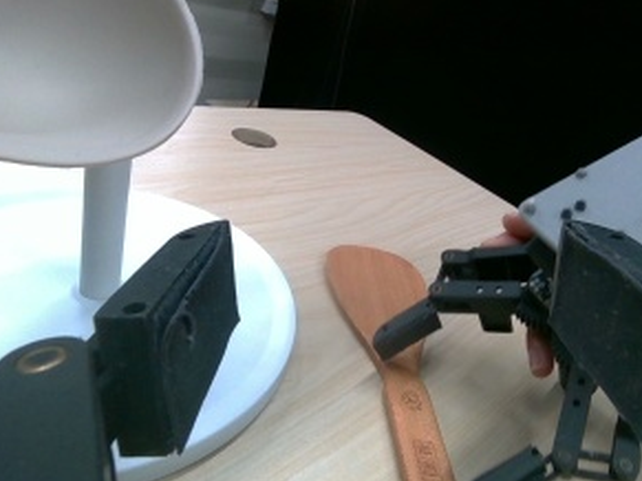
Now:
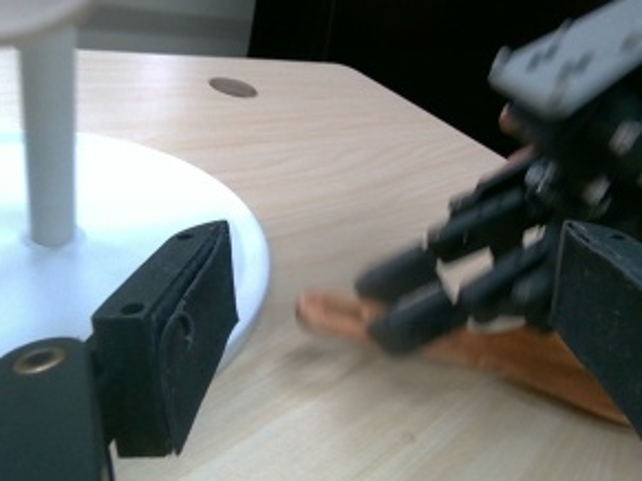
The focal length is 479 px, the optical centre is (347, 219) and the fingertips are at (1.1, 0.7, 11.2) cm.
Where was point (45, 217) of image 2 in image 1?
[94, 271]
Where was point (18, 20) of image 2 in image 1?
[114, 139]
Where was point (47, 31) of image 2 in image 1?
[142, 151]
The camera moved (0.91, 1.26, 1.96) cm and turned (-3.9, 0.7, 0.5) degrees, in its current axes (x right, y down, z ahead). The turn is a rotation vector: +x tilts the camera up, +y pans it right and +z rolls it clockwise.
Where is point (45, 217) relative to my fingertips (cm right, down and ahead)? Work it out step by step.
Same point in image 1: (94, 271)
Lens distortion: small
Corrected for the turn = (94, 271) rotated by (3.9, -0.7, -0.5) degrees = (88, 241)
Disparity in x = 88 - 45 = 43 px
Pixels from centre = 88 - 347 = -259 px
Depth = (focal length · move right - pixels from centre · move ahead) / disparity = (479 · 0.91 - (-259) · 1.96) / 43 = (435.89 - (-507.64)) / 43 = 943.53 / 43 = 21.9 cm
Right of the camera = (x - centre x) · depth / focal length = (45 - 347) · 21.9 / 479 = -13.8 cm
Down from the camera = (y - centre y) · depth / focal length = (217 - 219) · 21.9 / 479 = -0.1 cm
Offset = (right, down, depth) - fingertips = (-13.8, -0.1, 21.9) - (1.1, 0.7, 11.2) = (-14.9, -0.8, 10.7) cm
Would closing now pinch that exact spot? no
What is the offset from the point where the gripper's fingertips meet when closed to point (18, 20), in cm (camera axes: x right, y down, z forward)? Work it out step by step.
Same point in image 1: (114, 139)
Lens distortion: small
Corrected for the turn = (114, 139) rotated by (3.9, -0.7, -0.5) degrees = (103, 107)
Disparity in y = 107 - 20 = 87 px
Pixels from centre = 107 - 219 = -112 px
Depth = (focal length · move down - pixels from centre · move ahead) / disparity = (479 · 1.26 - (-112) · 1.96) / 87 = (603.54 - (-219.52)) / 87 = 823.06 / 87 = 9.5 cm
Right of the camera = (x - centre x) · depth / focal length = (18 - 347) · 9.5 / 479 = -6.5 cm
Down from the camera = (y - centre y) · depth / focal length = (20 - 219) · 9.5 / 479 = -3.9 cm
Offset = (right, down, depth) - fingertips = (-6.5, -3.9, 9.5) - (1.1, 0.7, 11.2) = (-7.6, -4.6, -1.7) cm
Would closing now pinch that exact spot? no
